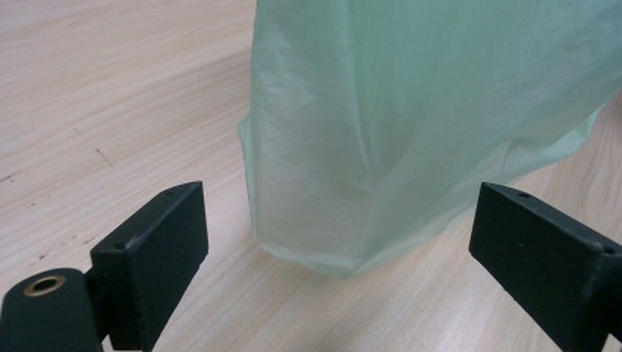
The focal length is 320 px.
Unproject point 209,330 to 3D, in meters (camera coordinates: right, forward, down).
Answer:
(-0.044, 0.140, 0.069)

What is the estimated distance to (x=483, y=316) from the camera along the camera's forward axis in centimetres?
16.2

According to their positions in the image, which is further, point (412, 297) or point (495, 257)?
point (412, 297)

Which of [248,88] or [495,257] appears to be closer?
[495,257]

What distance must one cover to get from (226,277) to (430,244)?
0.116m

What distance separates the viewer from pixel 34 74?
0.230 meters

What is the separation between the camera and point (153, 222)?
7.0 cm

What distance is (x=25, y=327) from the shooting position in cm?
4.9

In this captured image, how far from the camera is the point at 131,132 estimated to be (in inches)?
8.15

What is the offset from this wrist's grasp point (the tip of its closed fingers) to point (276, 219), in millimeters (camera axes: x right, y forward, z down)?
(-23, 8, 10)

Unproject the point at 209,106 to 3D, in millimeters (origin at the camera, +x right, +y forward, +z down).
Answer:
(-74, 234, -51)

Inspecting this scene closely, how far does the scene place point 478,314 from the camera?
16.2 centimetres

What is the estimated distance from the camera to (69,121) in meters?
0.206

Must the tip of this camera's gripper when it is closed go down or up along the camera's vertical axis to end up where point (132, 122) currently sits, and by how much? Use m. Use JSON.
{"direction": "up", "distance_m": 0.042}

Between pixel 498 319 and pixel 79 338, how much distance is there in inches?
7.15

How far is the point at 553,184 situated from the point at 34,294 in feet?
0.961

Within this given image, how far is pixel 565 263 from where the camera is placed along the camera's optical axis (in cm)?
6.7

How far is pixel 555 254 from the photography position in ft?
0.226

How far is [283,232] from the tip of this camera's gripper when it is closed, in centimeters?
2.8

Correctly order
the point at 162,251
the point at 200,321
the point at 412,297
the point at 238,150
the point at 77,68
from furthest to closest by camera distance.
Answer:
the point at 77,68, the point at 238,150, the point at 412,297, the point at 200,321, the point at 162,251

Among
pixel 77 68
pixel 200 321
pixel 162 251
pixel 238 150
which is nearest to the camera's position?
pixel 162 251

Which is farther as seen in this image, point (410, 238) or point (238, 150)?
point (238, 150)

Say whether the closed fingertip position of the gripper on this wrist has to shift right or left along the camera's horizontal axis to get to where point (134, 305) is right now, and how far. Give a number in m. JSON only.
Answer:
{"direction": "left", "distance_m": 0.046}

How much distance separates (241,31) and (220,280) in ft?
0.818

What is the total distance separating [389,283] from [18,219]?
193 mm

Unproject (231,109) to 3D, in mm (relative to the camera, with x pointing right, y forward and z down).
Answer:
(-58, 235, -49)

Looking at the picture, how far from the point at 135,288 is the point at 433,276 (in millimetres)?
154
